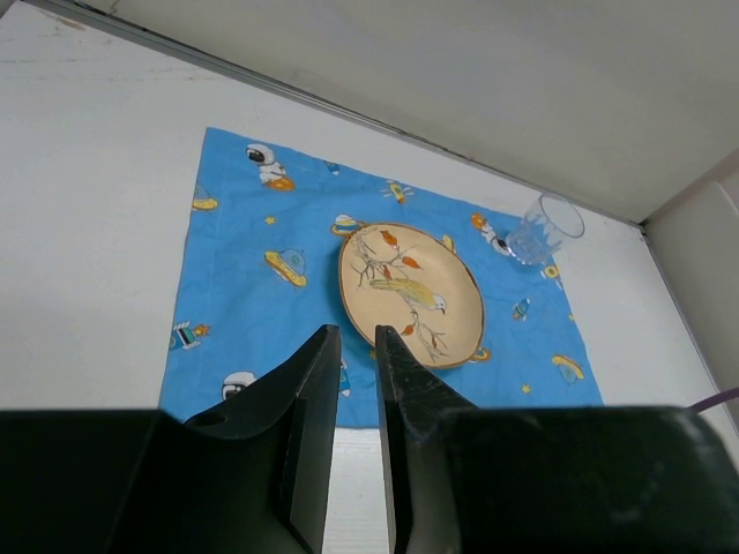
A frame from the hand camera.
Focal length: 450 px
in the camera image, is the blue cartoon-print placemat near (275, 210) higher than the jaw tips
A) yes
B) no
A
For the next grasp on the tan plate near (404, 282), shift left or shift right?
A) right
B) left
A
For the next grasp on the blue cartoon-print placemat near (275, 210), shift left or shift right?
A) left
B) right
A
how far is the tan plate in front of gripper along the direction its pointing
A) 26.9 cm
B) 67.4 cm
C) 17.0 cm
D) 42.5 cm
A
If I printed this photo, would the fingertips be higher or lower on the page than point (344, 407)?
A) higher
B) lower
A
